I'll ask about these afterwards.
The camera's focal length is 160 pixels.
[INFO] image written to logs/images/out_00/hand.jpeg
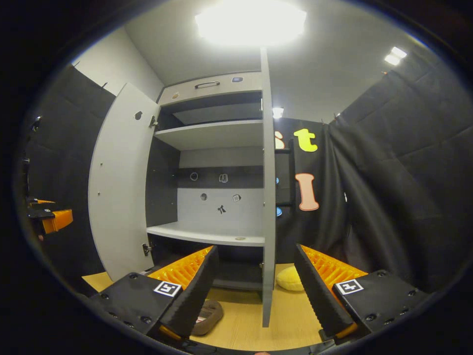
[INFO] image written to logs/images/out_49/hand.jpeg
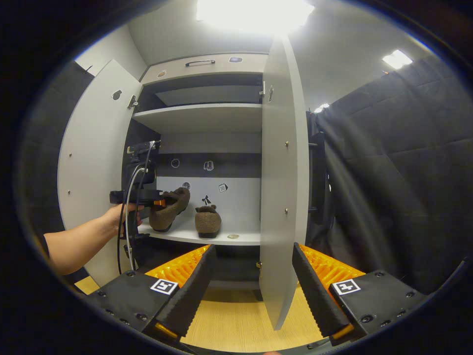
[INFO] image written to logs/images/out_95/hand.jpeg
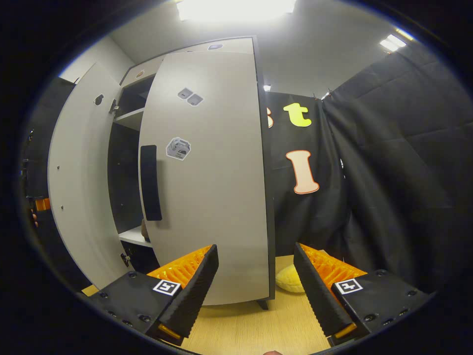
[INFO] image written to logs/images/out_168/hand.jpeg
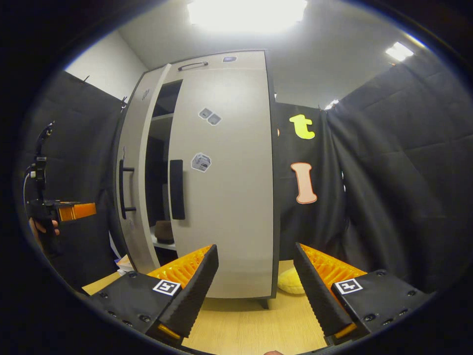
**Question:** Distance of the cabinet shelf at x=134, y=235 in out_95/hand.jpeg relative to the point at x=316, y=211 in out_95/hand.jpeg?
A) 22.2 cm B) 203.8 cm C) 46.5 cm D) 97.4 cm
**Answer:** D) 97.4 cm

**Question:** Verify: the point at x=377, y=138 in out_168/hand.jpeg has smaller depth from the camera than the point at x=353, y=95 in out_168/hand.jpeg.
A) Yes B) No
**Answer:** A) Yes

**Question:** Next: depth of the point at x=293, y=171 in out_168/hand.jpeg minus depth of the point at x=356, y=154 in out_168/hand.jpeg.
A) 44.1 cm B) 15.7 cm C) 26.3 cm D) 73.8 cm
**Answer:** C) 26.3 cm

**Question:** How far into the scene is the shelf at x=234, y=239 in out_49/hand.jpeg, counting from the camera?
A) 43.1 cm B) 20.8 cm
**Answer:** A) 43.1 cm

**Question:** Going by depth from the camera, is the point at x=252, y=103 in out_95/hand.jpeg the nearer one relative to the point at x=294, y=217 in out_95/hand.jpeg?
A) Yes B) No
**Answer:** A) Yes

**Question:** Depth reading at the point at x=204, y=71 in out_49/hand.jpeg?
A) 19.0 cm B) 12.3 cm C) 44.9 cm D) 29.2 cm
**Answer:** C) 44.9 cm

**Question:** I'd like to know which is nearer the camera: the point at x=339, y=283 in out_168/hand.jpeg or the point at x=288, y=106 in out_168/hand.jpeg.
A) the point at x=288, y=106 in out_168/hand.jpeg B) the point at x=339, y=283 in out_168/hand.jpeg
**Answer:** B) the point at x=339, y=283 in out_168/hand.jpeg

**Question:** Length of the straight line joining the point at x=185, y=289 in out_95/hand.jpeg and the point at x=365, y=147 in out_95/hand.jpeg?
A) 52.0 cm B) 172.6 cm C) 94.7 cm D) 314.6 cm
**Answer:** C) 94.7 cm

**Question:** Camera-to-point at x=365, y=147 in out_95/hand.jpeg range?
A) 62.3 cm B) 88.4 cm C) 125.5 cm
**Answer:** A) 62.3 cm

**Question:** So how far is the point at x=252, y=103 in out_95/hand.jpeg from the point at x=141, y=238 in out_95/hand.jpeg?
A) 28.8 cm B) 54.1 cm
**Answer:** B) 54.1 cm

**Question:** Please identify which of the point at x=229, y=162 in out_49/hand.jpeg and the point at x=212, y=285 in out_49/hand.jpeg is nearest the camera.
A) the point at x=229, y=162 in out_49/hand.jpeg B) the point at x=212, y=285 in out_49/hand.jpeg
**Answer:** B) the point at x=212, y=285 in out_49/hand.jpeg

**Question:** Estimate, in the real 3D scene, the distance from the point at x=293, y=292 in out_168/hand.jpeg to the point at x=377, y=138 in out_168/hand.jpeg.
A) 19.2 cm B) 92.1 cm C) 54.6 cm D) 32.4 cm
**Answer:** B) 92.1 cm

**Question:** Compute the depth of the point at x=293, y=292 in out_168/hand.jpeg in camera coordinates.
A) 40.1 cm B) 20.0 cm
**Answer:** A) 40.1 cm

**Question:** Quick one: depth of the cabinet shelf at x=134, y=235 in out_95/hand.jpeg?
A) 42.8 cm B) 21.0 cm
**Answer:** A) 42.8 cm

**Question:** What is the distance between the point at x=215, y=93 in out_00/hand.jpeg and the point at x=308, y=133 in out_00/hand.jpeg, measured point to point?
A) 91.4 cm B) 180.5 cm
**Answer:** A) 91.4 cm

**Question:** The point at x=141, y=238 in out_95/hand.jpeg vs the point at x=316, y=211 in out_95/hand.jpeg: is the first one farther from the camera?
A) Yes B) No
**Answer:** B) No

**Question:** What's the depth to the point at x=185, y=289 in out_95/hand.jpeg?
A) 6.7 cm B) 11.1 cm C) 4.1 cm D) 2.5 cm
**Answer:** A) 6.7 cm

